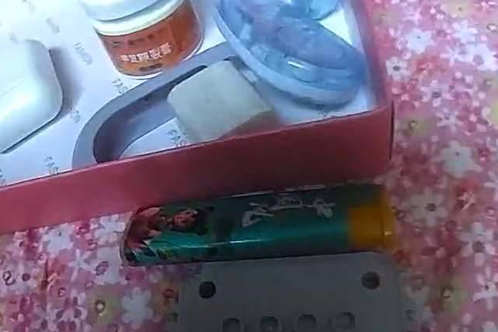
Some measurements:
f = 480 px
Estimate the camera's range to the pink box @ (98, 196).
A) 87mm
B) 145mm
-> B) 145mm
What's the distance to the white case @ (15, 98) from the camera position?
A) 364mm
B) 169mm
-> B) 169mm
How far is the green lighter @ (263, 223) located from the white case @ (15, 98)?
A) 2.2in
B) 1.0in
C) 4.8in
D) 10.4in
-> C) 4.8in
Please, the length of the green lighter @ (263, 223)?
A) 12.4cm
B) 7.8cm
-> B) 7.8cm
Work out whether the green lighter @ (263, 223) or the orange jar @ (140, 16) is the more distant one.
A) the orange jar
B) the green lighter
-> A) the orange jar
